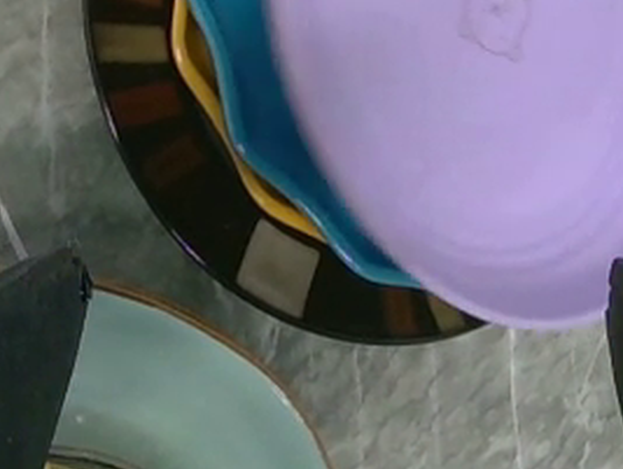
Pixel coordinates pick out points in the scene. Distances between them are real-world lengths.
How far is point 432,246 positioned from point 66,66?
5.42 inches

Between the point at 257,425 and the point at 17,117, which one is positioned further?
the point at 17,117

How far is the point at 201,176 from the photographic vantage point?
29.1 cm

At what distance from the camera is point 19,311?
128 mm

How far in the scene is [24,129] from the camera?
29.8 centimetres

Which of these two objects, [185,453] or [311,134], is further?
[185,453]

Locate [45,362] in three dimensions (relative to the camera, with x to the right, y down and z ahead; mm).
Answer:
(-39, 19, 139)

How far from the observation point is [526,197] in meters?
0.280

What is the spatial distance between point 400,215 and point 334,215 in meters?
0.022

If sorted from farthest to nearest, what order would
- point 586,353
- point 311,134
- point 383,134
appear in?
point 586,353, point 383,134, point 311,134

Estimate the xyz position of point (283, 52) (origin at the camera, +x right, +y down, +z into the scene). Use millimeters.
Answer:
(-6, -42, 211)

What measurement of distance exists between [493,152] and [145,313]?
11.1 centimetres

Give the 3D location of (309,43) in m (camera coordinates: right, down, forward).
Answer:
(0.000, -0.048, 0.225)

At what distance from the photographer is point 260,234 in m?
0.301

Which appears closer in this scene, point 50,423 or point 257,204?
point 50,423

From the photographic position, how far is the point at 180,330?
25.0 cm

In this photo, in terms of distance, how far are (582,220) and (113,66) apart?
154mm

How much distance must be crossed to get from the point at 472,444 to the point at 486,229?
13.6cm

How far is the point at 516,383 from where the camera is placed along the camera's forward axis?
384 millimetres

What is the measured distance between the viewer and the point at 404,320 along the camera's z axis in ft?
1.047

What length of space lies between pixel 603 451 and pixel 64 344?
318mm

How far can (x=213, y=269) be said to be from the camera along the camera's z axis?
0.286 m

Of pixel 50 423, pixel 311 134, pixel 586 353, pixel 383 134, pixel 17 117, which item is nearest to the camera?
pixel 50 423
